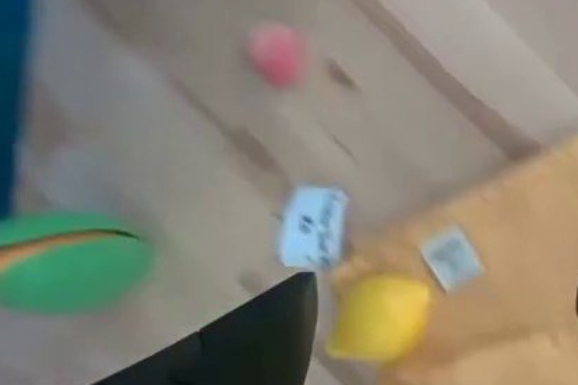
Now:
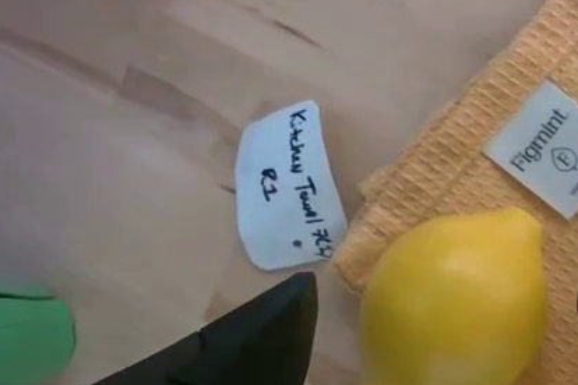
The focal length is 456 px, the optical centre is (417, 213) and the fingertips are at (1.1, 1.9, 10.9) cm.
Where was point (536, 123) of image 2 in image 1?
[446, 243]
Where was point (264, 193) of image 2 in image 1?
[299, 227]
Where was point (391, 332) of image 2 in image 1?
[354, 321]
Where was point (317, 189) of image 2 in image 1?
[330, 236]
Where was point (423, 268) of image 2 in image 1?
[373, 297]
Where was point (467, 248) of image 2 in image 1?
[398, 295]
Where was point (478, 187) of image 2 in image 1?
[410, 263]
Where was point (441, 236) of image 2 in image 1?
[385, 284]
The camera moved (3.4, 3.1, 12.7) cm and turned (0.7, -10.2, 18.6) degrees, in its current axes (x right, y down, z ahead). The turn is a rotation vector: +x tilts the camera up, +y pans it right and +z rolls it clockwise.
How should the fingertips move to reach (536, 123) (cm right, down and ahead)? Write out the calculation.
Same point in image 1: (446, 243)
Lens distortion: small
Without the rotation = (446, 243) rotated by (-0.7, 10.2, -18.6) degrees = (537, 225)
Shift in y = 225 - 123 = 102 px
Pixels from centre = 225 - 213 = 12 px
Depth = (focal length * move down - pixels from centre * move ahead) / shift = (456 * 3.1 - 12 * 12.7) / 102 = (1413.6 - 152.4) / 102 = 1261.2 / 102 = 12.4 cm
Right of the camera = (x - centre x) * depth / focal length = (536 - 417) * 12.4 / 456 = 3.2 cm
Down from the camera = (y - centre y) * depth / focal length = (123 - 213) * 12.4 / 456 = -2.4 cm
From the fingertips = (right, down, depth) - fingertips = (3.2, -2.4, 12.4) - (1.1, 1.9, 10.9) = (2.1, -4.3, 1.5) cm
Would closing now pinch that exact spot? no
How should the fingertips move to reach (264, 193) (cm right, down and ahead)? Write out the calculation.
Same point in image 1: (299, 227)
Lens distortion: small
Without the rotation = (299, 227) rotated by (-0.7, 10.2, -18.6) degrees = (392, 255)
Shift in x = 392 - 264 = 128 px
Pixels from centre = 392 - 417 = -25 px
Depth = (focal length * move right - pixels from centre * move ahead) / shift = (456 * 3.4 - (-25) * 12.7) / 128 = (1550.4 - (-317.5)) / 128 = 1867.9 / 128 = 14.6 cm
Right of the camera = (x - centre x) * depth / focal length = (264 - 417) * 14.6 / 456 = -4.9 cm
Down from the camera = (y - centre y) * depth / focal length = (193 - 213) * 14.6 / 456 = -0.6 cm
From the fingertips = (right, down, depth) - fingertips = (-4.9, -0.6, 14.6) - (1.1, 1.9, 10.9) = (-6.0, -2.5, 3.7) cm
Would closing now pinch that exact spot? no
